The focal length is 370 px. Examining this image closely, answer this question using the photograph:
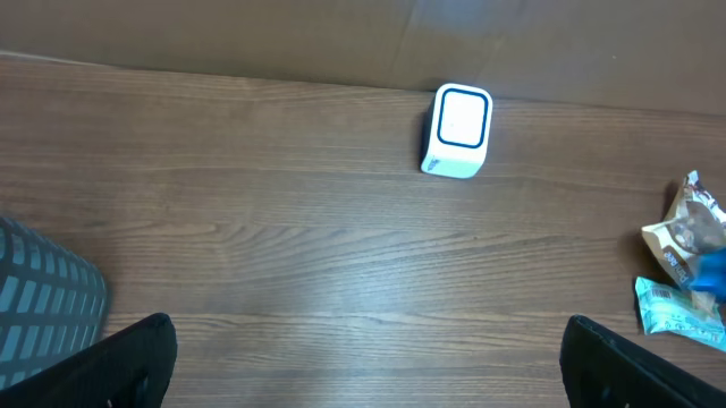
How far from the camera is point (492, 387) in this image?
507 millimetres

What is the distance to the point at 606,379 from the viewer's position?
76mm

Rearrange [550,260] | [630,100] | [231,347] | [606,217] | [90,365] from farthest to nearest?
[630,100]
[606,217]
[550,260]
[231,347]
[90,365]

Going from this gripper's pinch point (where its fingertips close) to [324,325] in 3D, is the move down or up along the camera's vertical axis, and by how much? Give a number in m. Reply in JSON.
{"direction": "down", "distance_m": 0.132}

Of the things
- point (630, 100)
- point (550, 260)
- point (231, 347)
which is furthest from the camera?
point (630, 100)

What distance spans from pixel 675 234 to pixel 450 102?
0.413m

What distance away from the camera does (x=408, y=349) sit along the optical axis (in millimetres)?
508

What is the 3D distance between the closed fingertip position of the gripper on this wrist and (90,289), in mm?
431

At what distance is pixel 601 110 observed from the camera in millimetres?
693

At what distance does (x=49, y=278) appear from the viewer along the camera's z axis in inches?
12.84

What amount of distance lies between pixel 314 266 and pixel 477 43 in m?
0.411

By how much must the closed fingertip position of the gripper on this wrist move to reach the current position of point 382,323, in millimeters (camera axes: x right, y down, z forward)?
(24, 132, 419)

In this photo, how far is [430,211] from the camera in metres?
0.578

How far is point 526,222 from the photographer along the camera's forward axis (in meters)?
0.595

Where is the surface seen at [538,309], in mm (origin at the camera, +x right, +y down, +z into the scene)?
(259, 158, 551)

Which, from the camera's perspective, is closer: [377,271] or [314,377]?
[314,377]

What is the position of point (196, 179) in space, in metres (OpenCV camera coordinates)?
(-0.250, -0.037, 0.542)

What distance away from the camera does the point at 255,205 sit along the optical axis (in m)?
0.543

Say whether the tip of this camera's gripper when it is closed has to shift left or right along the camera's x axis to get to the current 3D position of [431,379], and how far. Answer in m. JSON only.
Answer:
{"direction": "right", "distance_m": 0.090}

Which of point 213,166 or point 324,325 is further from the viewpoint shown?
point 213,166

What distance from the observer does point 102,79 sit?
0.572 metres

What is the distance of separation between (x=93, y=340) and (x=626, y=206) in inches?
31.90

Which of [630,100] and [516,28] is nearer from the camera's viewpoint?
[516,28]

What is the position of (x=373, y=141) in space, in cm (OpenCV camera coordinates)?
(1.2, -10.4, 60.4)

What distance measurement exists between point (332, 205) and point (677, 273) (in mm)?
531

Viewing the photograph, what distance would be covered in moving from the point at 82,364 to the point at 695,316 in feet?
2.429

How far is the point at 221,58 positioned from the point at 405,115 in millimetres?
310
